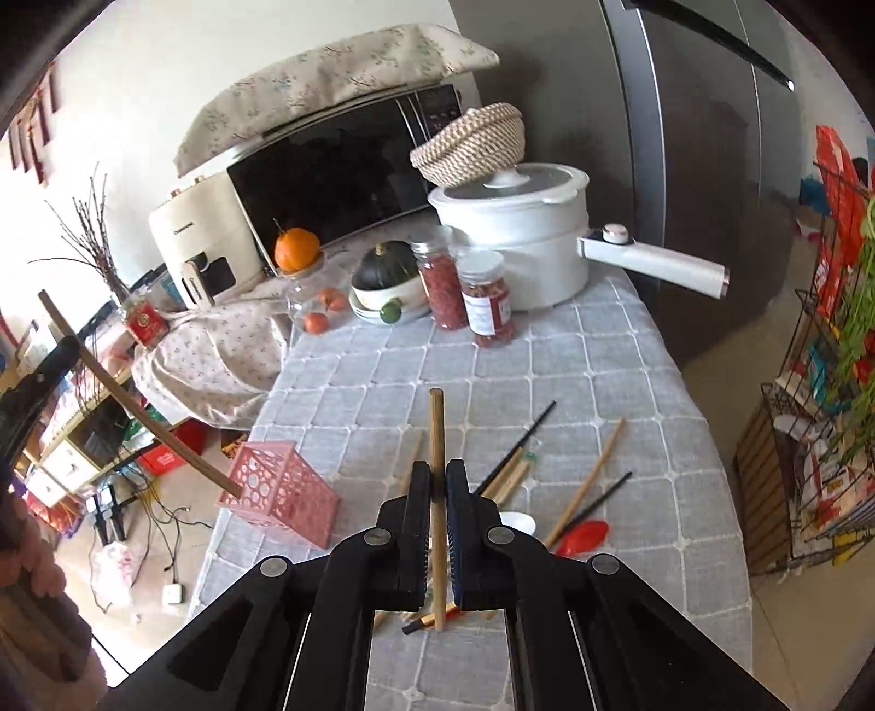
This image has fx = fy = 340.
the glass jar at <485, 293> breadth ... 2.2 inches.
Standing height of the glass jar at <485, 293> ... 4.6 inches.
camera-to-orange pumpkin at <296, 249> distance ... 18.9 inches.
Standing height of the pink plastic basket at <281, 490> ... 3.9 inches.
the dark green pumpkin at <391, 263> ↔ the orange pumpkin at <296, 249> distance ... 6.4 inches.
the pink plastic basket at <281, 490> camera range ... 10.2 inches.
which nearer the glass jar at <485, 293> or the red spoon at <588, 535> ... The red spoon.
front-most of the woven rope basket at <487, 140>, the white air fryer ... The woven rope basket.
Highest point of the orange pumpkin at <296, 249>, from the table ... 7.6 inches.
